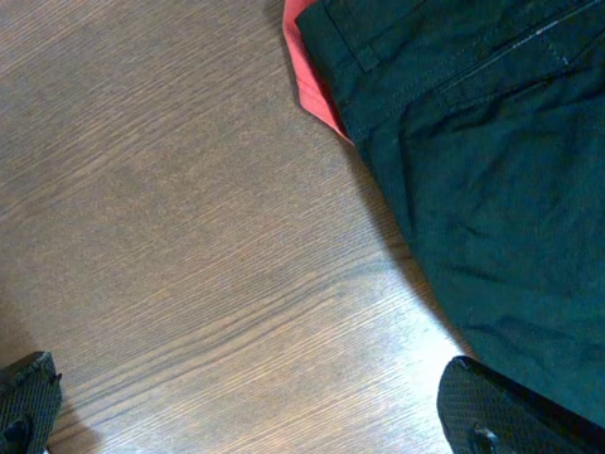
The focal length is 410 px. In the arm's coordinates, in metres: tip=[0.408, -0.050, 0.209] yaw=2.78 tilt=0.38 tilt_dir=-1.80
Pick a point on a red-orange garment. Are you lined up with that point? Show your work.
Red-orange garment: pixel (315, 95)
Where the gripper would land: (265, 255)
Error right in the image ≈ 0.036 m
Error up in the image ≈ 0.117 m
Image right, in the arm's axes = (cos(yaw), sin(yaw)) = (cos(2.78), sin(2.78)) = (-0.935, 0.354)
Image up, in the arm's axes = (-sin(yaw), cos(yaw)) = (-0.354, -0.935)
Move = error right × image right + error up × image up = 0.036 × (-0.935, 0.354) + 0.117 × (-0.354, -0.935) = (-0.075, -0.097) m
New position = tip + move = (0.408, -0.050) + (-0.075, -0.097) = (0.333, -0.147) m
Length of the move = √((-0.075)² + (-0.097)²) = 0.123 m
Lined up (within 0.02 m)? 0.123 ≥ 0.02, so no
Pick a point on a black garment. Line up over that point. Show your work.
Black garment: pixel (494, 92)
Where the gripper would land: (265, 255)
Error right in the image ≈ 0.145 m
Error up in the image ≈ 0.111 m
Image right, in the arm's axes = (cos(yaw), sin(yaw)) = (cos(2.78), sin(2.78)) = (-0.935, 0.354)
Image up, in the arm's axes = (-sin(yaw), cos(yaw)) = (-0.354, -0.935)
Move = error right × image right + error up × image up = 0.145 × (-0.935, 0.354) + 0.111 × (-0.354, -0.935) = (-0.175, -0.052) m
New position = tip + move = (0.408, -0.050) + (-0.175, -0.052) = (0.233, -0.102) m
Length of the move = √((-0.175)² + (-0.052)²) = 0.183 m
Lined up to begin with (within 0.02 m)? 0.183 ≥ 0.02, so no
